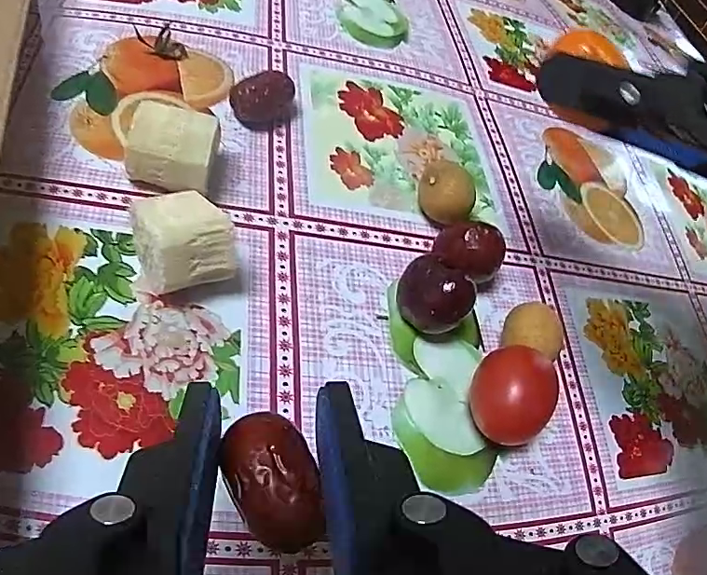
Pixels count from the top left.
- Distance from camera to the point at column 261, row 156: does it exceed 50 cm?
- no
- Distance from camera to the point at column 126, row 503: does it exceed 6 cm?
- yes
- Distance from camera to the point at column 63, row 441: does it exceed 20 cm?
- no
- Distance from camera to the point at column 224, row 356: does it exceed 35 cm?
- no
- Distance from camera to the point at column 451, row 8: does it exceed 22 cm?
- yes
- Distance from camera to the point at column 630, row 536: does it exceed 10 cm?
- yes
